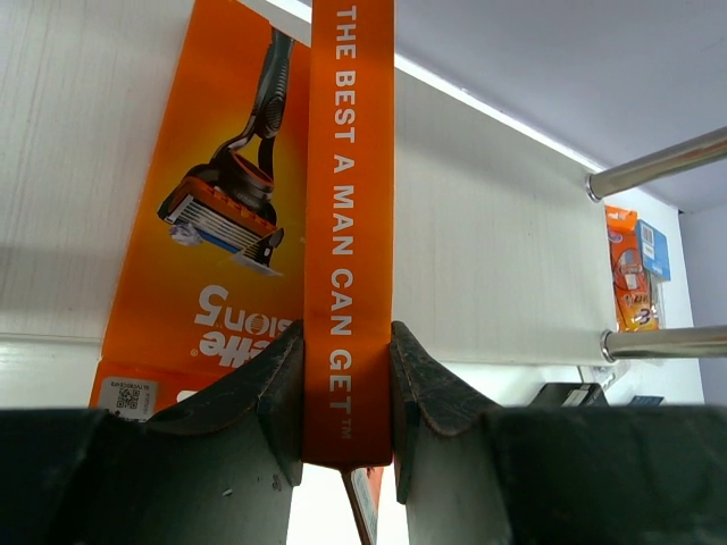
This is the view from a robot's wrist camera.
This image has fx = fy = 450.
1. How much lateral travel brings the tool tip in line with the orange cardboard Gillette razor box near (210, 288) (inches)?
2.3 inches left.
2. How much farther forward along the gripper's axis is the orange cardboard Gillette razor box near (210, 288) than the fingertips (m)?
0.030 meters.
